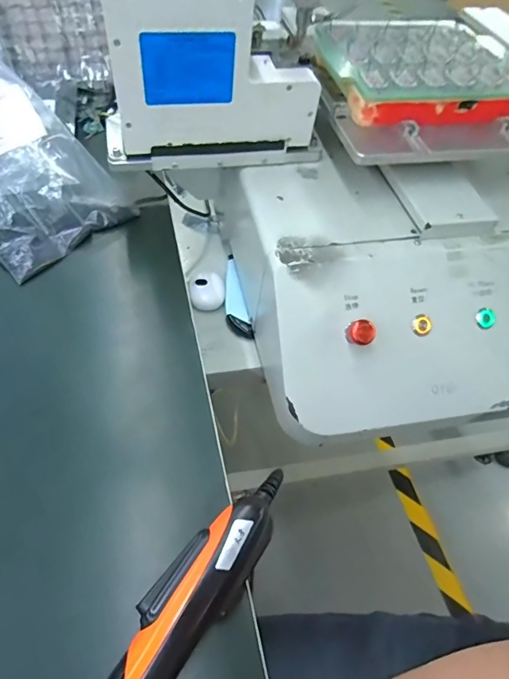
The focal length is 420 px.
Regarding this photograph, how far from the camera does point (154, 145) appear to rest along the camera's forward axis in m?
0.437

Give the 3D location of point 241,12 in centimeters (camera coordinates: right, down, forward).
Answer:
(-1.2, -27.7, 36.6)

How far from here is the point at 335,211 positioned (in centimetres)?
45.0

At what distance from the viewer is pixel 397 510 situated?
106.7 centimetres

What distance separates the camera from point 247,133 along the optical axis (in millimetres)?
452

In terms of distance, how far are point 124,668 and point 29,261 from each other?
39.1cm

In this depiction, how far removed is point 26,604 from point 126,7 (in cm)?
71.8

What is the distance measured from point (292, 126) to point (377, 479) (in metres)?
0.904

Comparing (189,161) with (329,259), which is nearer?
(329,259)

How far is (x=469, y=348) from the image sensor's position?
441 mm

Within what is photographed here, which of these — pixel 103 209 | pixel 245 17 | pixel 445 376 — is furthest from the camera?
pixel 103 209

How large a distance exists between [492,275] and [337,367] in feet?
0.605

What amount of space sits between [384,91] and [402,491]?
0.972 m

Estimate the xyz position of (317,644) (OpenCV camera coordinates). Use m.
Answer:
(0.063, 0.309, 0.422)

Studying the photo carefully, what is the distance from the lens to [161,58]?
37.7 cm

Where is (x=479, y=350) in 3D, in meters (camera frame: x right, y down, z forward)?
(0.229, 0.011, 0.444)

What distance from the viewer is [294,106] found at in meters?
0.442

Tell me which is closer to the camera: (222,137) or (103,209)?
(222,137)

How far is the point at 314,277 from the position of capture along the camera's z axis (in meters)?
0.402

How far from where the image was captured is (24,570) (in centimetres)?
60.0

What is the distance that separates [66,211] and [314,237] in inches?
11.26

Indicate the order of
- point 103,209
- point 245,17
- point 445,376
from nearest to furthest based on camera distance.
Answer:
point 245,17 < point 445,376 < point 103,209
